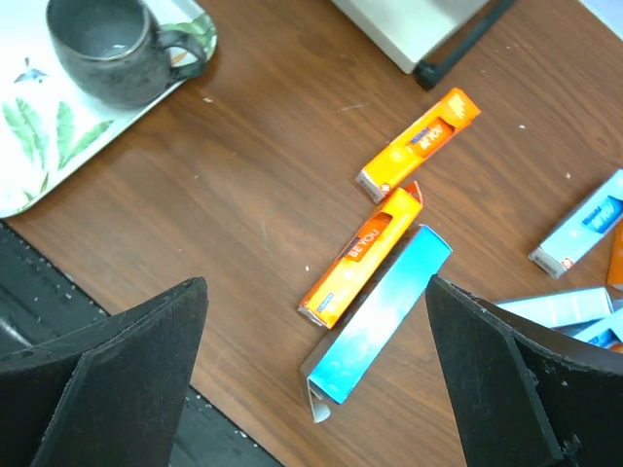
> Turn this picture through a full turn: is the orange box near (451, 116) then on the right or left of it?
right
> After a quarter turn to the left, which edge would the orange box near (451, 116) be closer to, the bottom or top?
top
